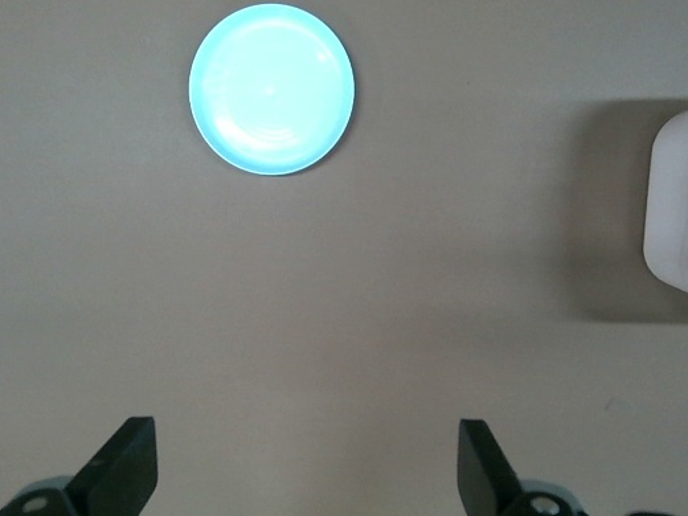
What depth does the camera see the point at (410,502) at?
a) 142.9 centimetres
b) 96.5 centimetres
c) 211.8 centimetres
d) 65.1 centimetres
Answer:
d)
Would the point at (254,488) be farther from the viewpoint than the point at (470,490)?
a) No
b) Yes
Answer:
b)
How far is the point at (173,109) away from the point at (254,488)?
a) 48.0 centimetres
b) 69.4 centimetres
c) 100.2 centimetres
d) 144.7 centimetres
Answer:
a)
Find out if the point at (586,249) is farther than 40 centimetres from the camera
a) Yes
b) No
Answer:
a)
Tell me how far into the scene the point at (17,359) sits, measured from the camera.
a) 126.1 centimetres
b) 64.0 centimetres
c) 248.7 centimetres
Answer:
b)
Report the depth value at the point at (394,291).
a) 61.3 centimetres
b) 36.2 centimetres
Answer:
a)
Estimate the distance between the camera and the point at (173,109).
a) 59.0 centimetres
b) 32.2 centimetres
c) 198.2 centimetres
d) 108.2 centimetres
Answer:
a)
